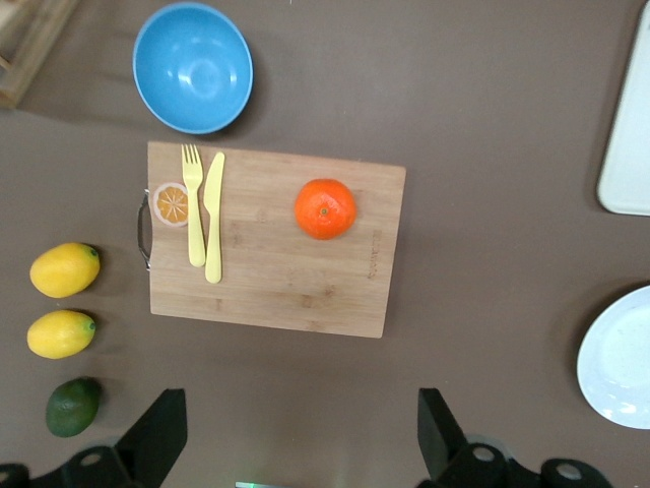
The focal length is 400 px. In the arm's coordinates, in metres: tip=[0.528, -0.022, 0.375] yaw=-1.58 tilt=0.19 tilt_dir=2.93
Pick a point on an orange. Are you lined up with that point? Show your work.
Orange: at (326, 207)
Where the gripper would land: (329, 228)
Gap right in the image: about -0.003 m
Gap up in the image: about 0.026 m
Image right, in the arm's axes = (cos(yaw), sin(yaw)) = (cos(-1.58), sin(-1.58)) = (-0.009, -1.000)
Image up, in the arm's axes = (-sin(yaw), cos(yaw)) = (1.000, -0.009)
Move = gap right * image right + gap up * image up = -0.003 * (-0.009, -1.000) + 0.026 * (1.000, -0.009) = (0.026, 0.003) m
Target = tip + move = (0.528, -0.022) + (0.026, 0.003) = (0.554, -0.019) m
Length of the move = sqrt(0.026^2 + 0.003^2) = 0.026 m
Lined up (within 0.02 m)? 0.026 >= 0.02, so no
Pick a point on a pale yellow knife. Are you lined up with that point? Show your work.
Pale yellow knife: at (215, 173)
Where the gripper would land: (329, 228)
Gap right in the image: about -0.147 m
Gap up in the image: about 0.063 m
Image right, in the arm's axes = (cos(yaw), sin(yaw)) = (cos(-1.58), sin(-1.58)) = (-0.009, -1.000)
Image up, in the arm's axes = (-sin(yaw), cos(yaw)) = (1.000, -0.009)
Move = gap right * image right + gap up * image up = -0.147 * (-0.009, -1.000) + 0.063 * (1.000, -0.009) = (0.064, 0.146) m
Target = tip + move = (0.528, -0.022) + (0.064, 0.146) = (0.592, 0.124) m
Length of the move = sqrt(0.064^2 + 0.146^2) = 0.159 m
Lined up (within 0.02 m)? 0.159 >= 0.02, so no
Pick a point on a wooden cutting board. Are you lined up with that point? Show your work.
Wooden cutting board: at (287, 280)
Where the gripper would land: (329, 228)
Gap right in the image: about -0.060 m
Gap up in the image: about -0.083 m
Image right, in the arm's axes = (cos(yaw), sin(yaw)) = (cos(-1.58), sin(-1.58)) = (-0.009, -1.000)
Image up, in the arm's axes = (-sin(yaw), cos(yaw)) = (1.000, -0.009)
Move = gap right * image right + gap up * image up = -0.060 * (-0.009, -1.000) + (-0.083) * (1.000, -0.009) = (-0.082, 0.061) m
Target = tip + move = (0.528, -0.022) + (-0.082, 0.061) = (0.446, 0.039) m
Length of the move = sqrt((-0.082)^2 + 0.061^2) = 0.102 m
Lined up (within 0.02 m)? 0.102 >= 0.02, so no
